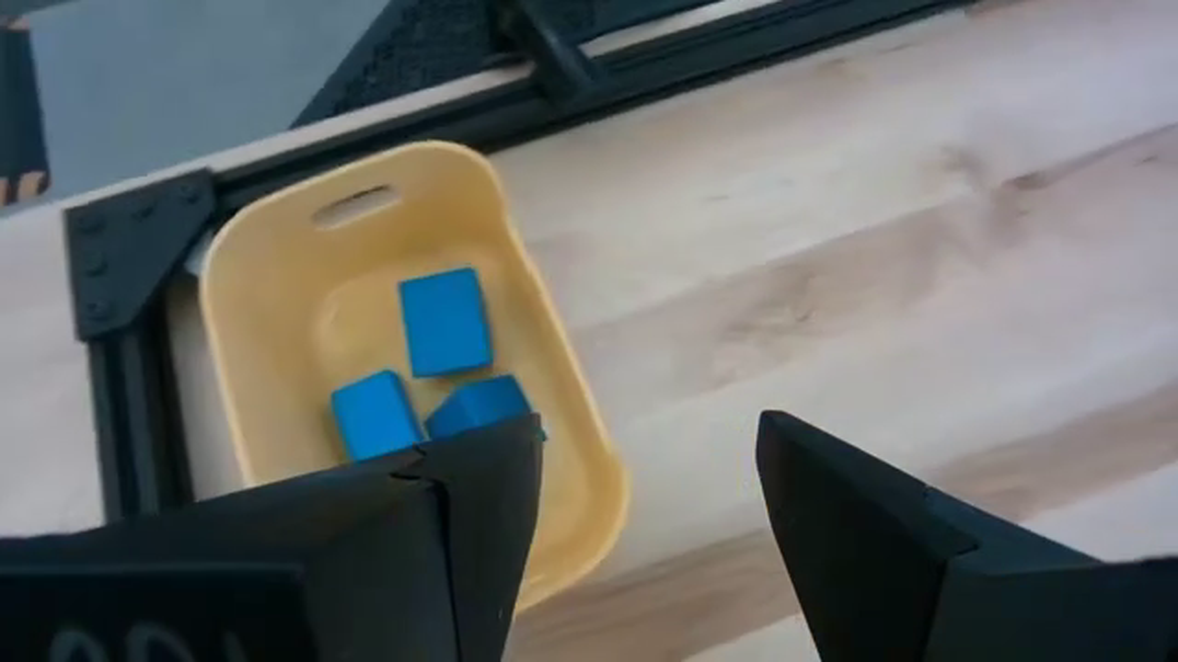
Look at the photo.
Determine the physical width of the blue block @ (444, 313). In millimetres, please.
Close to 32 millimetres.
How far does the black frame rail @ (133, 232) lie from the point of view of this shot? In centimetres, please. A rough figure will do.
24 centimetres.
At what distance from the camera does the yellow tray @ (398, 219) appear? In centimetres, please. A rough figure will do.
It's 24 centimetres away.
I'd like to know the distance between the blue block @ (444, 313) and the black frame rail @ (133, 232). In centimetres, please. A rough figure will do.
I get 13 centimetres.
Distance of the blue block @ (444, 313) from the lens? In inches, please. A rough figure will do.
9 inches, roughly.
